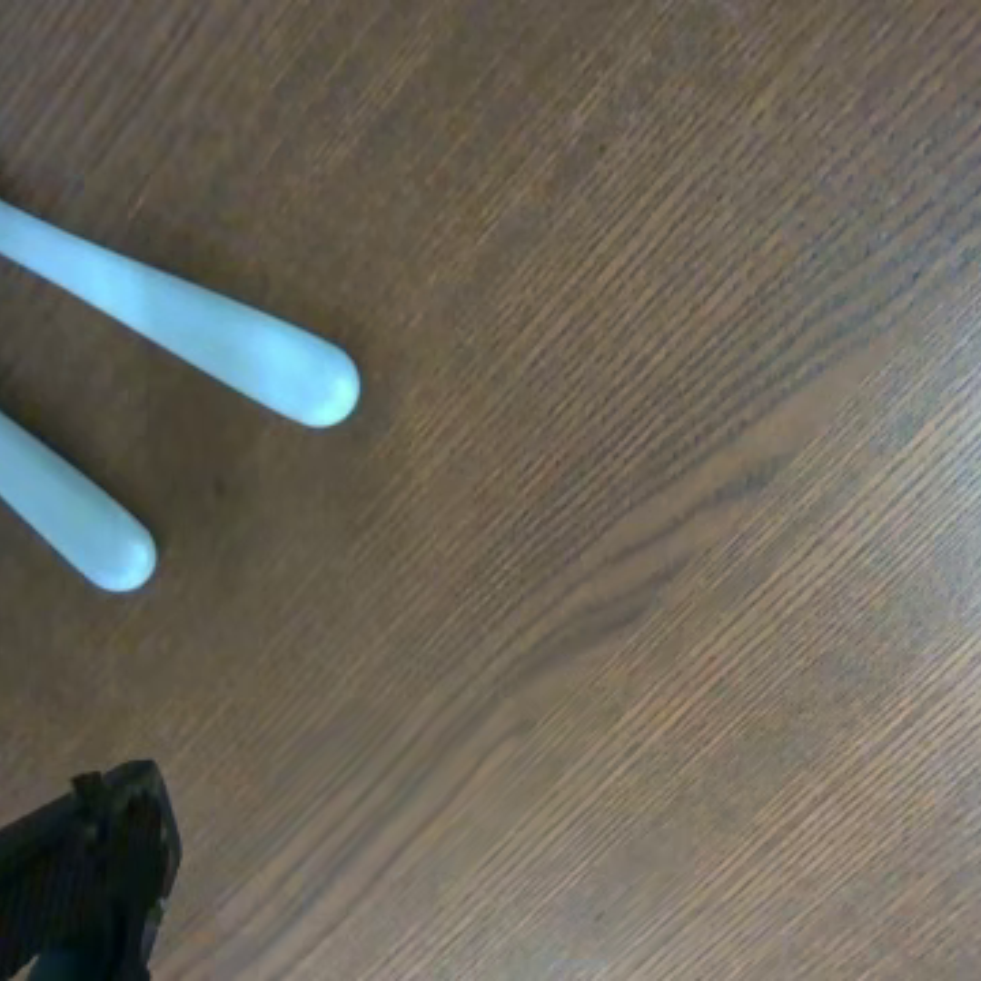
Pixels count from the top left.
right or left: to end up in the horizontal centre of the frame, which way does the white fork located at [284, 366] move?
Right.
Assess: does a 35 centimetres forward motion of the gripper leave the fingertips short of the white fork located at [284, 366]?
Nope.
